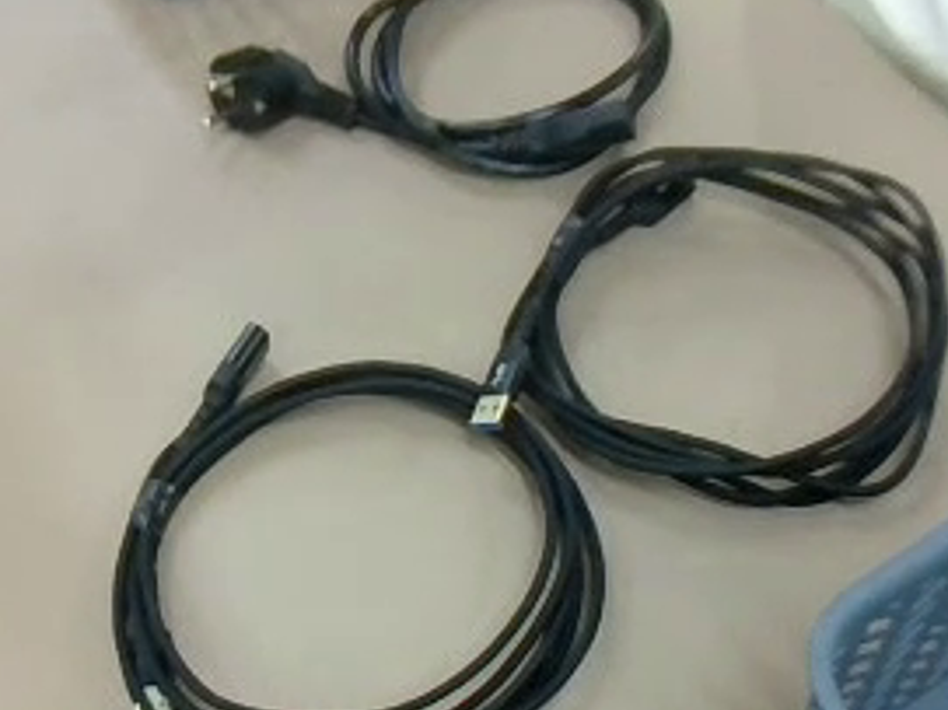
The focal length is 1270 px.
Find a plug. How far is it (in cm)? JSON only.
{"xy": [260, 89], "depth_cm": 53.3}
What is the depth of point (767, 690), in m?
0.41
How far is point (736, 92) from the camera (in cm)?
55.0
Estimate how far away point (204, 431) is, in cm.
45.9
